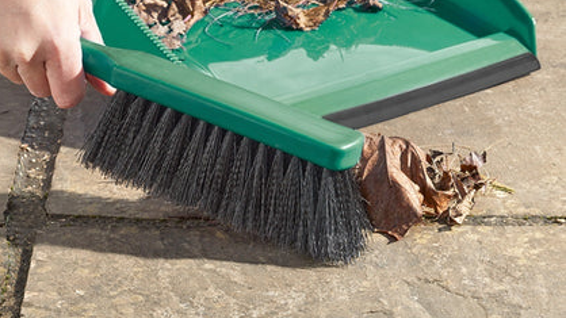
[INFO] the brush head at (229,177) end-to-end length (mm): 205
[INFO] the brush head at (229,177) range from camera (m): 1.129
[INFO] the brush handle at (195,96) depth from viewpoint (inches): 43.5
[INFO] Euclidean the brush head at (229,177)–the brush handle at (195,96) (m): 0.067
